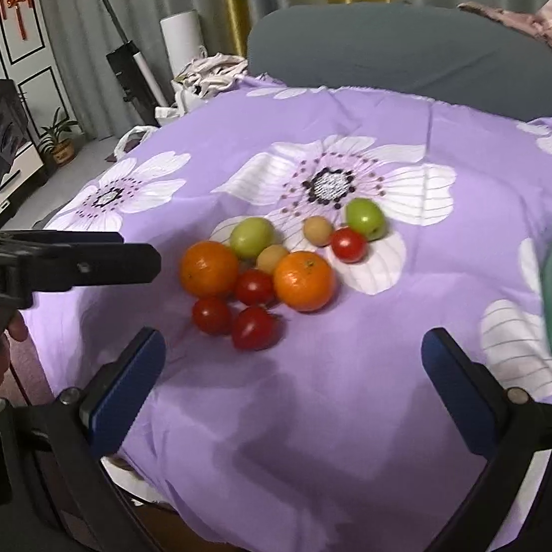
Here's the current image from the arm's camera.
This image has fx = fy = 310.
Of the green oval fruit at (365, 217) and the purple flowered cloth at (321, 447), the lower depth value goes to the purple flowered cloth.
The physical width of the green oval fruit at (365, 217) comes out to 2.8 cm.
